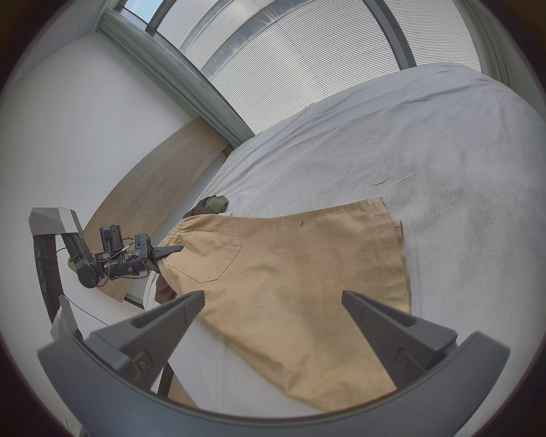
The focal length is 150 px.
**Question:** Check which of the point at (300, 143) and the point at (334, 336) is farther from the camera.
**Answer:** The point at (300, 143).

**Question:** Report the depth value at the point at (260, 134). (in mm)
**Answer:** 1092 millimetres.

**Question:** For my depth test, please say which of the point at (363, 179) and the point at (169, 153) is the farther object.
**Answer:** The point at (169, 153).

**Question:** Next: depth of the point at (210, 136) minus depth of the point at (194, 236). (in mm)
**Answer:** 849 millimetres.

